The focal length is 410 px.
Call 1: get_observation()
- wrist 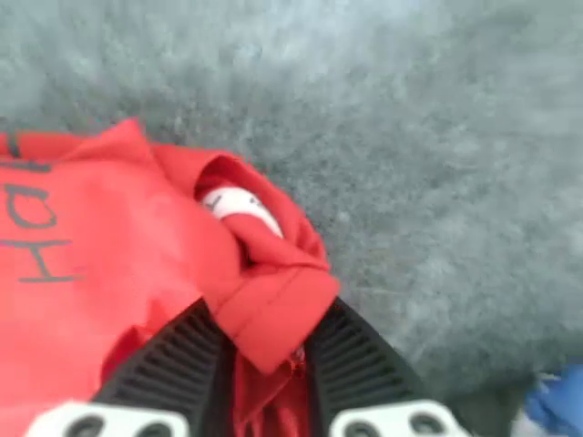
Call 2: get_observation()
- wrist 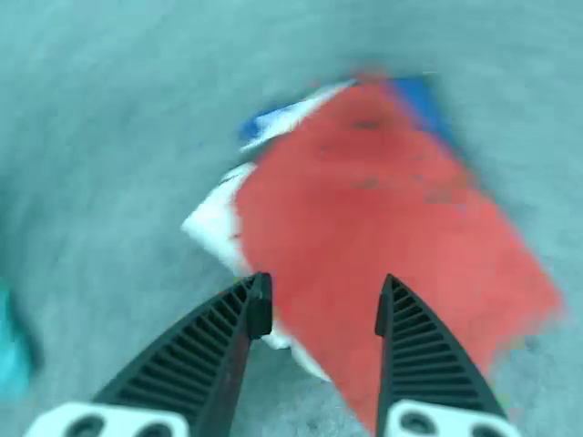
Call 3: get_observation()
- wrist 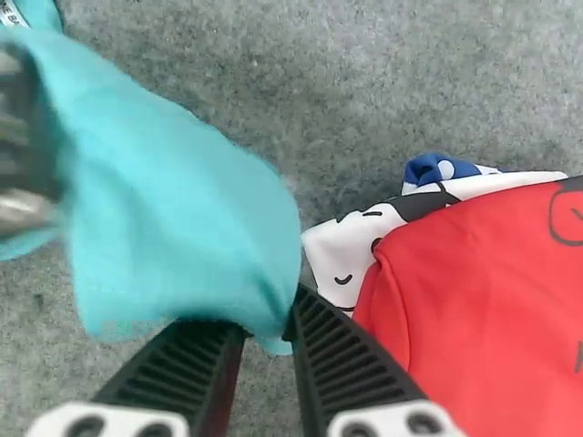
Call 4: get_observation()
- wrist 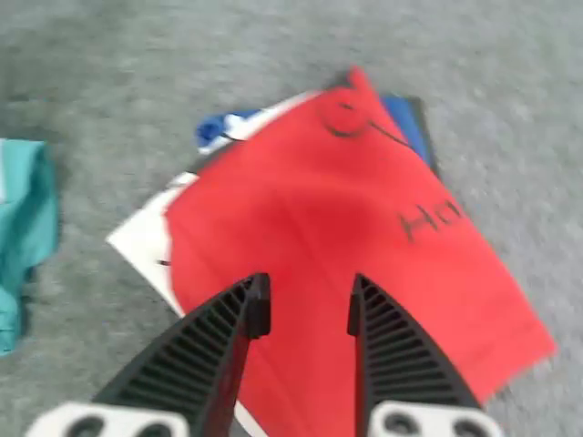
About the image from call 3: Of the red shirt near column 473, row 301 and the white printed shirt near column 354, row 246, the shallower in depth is the red shirt.
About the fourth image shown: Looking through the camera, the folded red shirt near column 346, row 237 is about 19 centimetres away.
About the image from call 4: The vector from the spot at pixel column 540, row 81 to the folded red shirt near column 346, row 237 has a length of 26 centimetres.
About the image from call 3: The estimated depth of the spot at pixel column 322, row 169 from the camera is 24 centimetres.
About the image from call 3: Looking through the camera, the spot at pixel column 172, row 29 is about 22 centimetres away.
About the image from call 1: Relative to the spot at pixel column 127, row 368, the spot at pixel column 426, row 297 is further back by 7 centimetres.
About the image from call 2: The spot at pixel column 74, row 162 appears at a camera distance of 28 centimetres.
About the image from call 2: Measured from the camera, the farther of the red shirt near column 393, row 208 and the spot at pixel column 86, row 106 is the spot at pixel column 86, row 106.
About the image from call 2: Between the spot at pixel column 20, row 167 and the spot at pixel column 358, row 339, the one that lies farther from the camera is the spot at pixel column 20, row 167.
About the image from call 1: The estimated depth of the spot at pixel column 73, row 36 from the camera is 12 centimetres.
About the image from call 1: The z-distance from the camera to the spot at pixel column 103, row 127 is 13 centimetres.
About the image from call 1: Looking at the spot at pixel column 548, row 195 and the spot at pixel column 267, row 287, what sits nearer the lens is the spot at pixel column 267, row 287.
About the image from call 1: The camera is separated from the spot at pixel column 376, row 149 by 13 centimetres.
